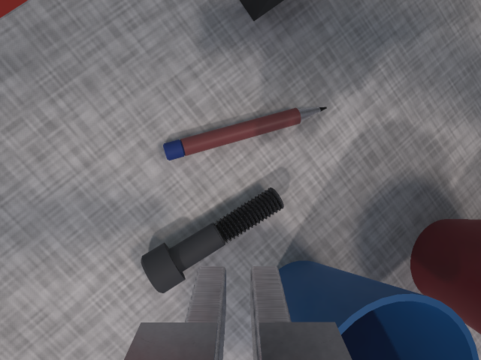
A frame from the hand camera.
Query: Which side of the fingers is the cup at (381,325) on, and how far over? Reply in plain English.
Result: The side-to-side move that centers the gripper on the cup at (381,325) is 0.083 meters to the right.
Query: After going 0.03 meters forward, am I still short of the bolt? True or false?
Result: True
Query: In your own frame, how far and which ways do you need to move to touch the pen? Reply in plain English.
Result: The move that takes the tool tip to the pen, in its own frame, is 0.000 meters to the left, 0.053 meters up and 0.088 meters forward.
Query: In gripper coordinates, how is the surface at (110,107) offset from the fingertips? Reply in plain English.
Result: The end effector reaches the surface at (110,107) with its fingertips after moving 0.075 meters to the left, 0.068 meters up and 0.083 meters forward.
